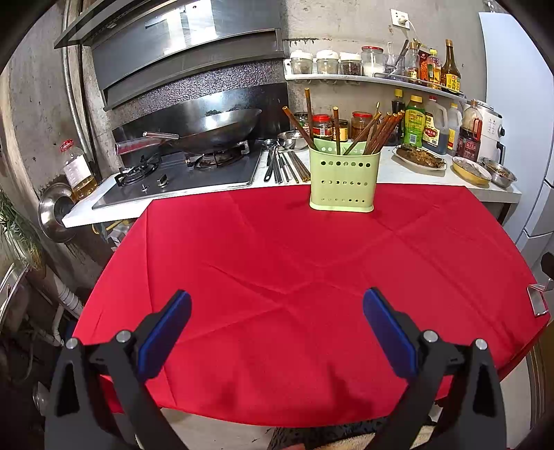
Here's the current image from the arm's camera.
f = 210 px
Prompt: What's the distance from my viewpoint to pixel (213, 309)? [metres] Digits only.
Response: 0.293

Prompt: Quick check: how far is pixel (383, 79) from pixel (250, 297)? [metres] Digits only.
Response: 0.815

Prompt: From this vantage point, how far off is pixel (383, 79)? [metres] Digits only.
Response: 0.550

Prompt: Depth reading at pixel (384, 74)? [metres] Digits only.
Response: 0.547

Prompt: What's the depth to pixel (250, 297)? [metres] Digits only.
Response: 0.304

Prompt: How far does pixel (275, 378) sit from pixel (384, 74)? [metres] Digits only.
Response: 0.915

